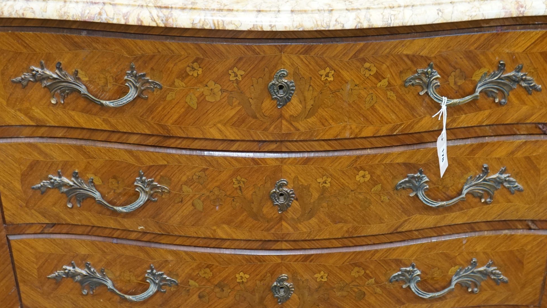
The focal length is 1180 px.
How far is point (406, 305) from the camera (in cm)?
212.9
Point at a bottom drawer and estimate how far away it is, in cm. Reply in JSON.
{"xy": [281, 277], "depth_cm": 207.0}
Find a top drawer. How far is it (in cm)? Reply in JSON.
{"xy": [251, 68], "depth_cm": 186.8}
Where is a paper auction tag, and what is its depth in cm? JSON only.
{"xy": [442, 138], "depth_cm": 193.8}
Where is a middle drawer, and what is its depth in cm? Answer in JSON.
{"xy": [277, 186], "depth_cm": 197.4}
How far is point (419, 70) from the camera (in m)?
1.885
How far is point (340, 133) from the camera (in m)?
1.932
